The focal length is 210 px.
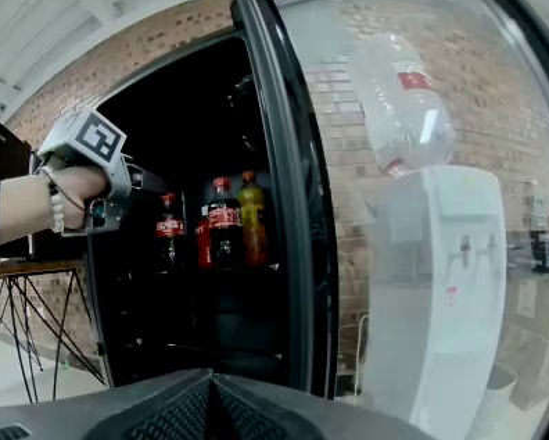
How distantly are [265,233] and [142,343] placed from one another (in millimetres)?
423

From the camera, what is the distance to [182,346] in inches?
18.90

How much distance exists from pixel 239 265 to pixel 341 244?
1.969 ft

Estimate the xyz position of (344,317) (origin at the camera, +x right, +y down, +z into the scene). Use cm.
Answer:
(31.6, 39.8, 84.1)

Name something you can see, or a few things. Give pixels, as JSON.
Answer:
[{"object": "white water dispenser", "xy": [441, 293]}]

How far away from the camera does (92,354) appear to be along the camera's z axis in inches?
34.86

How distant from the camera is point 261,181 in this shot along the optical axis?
0.574m

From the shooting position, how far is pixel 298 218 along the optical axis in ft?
0.835

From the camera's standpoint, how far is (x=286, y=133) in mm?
267

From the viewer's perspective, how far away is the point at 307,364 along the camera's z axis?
0.229 metres

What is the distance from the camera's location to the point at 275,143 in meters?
0.267

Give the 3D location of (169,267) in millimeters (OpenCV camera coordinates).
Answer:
(-239, 103, 432)

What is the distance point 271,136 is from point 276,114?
0.031 meters

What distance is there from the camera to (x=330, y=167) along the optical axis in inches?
36.92
